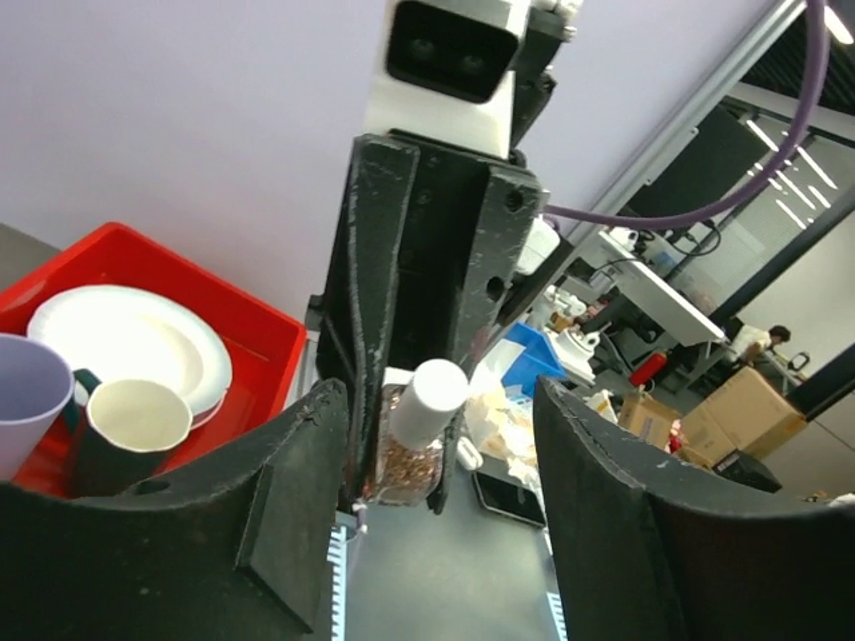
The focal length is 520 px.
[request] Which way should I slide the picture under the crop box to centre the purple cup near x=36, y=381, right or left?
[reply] right
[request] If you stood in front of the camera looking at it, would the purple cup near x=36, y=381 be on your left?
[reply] no
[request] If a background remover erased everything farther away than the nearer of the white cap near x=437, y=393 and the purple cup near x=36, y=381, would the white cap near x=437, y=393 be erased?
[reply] no
